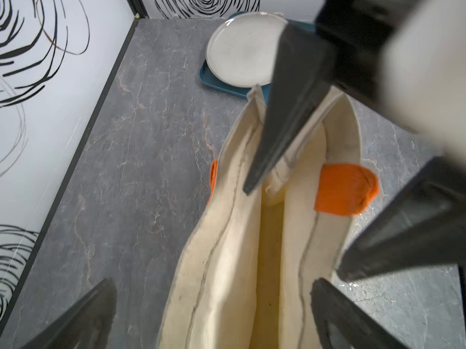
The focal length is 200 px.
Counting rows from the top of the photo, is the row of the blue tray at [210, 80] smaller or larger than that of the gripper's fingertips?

Smaller

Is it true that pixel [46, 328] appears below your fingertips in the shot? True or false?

True

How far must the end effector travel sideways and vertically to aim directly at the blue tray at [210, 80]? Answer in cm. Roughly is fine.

Left by 1 cm; up by 5 cm

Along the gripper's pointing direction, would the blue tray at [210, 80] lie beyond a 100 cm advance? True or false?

False

